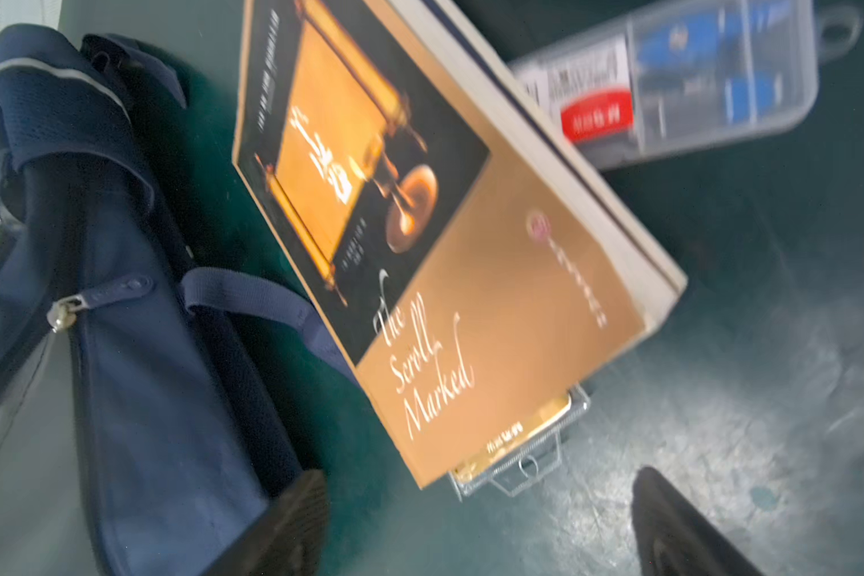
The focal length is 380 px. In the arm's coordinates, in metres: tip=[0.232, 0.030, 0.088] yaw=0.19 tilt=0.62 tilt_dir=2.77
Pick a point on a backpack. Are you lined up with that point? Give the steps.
Backpack: pixel (104, 453)
Where the gripper would land if lowered straight down: (528, 423)
Offset right in the image ≈ -0.216 m
Offset up in the image ≈ -0.053 m
Image right, in the arm's axes = (cos(yaw), sin(yaw)) = (cos(0.19), sin(0.19)) = (0.982, 0.189)
Image up, in the arm's axes = (-sin(yaw), cos(yaw)) = (-0.189, 0.982)
Move = offset right × image right + offset up × image up = -0.216 × (0.982, 0.189) + (-0.053) × (-0.189, 0.982) = (-0.202, -0.093) m
New position = tip + move = (0.232, 0.030) + (-0.202, -0.093) = (0.030, -0.063) m
Distance to move = √((-0.202)² + (-0.093)²) = 0.222 m
Lined up (within 0.02 m)? 0.222 ≥ 0.02, so no
